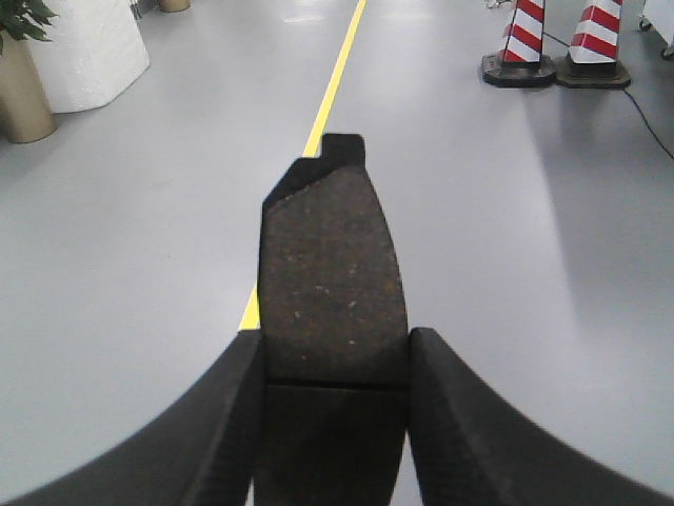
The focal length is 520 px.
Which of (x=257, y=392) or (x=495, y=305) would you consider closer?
(x=257, y=392)

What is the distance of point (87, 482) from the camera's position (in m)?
0.07

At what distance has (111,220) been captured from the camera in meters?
2.01

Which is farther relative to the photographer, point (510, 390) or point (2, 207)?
point (2, 207)

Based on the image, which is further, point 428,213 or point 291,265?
point 428,213

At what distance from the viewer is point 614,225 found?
1823mm

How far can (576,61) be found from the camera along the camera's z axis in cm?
263.4

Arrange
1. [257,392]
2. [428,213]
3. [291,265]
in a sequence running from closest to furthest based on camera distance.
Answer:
[257,392], [291,265], [428,213]

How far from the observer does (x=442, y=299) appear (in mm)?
1601

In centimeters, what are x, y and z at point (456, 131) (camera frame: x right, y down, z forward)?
(54.9, -48.1, 237.8)

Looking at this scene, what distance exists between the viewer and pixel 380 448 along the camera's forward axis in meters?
0.12

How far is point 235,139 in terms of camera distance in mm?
2434

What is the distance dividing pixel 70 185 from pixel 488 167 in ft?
5.79

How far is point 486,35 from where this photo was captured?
10.647ft

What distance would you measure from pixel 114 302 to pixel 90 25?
165.3 cm

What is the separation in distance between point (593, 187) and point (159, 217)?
1.67m

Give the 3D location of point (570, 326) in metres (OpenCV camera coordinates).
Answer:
(0.671, 0.258, 1.499)

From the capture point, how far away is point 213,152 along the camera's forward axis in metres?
2.36

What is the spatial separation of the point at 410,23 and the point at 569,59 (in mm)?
1151

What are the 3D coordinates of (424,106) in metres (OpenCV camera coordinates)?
(0.438, -0.640, 2.572)

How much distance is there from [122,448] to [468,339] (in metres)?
1.48

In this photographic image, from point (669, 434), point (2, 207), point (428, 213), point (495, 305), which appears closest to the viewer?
point (669, 434)

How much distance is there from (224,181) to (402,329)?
6.928ft
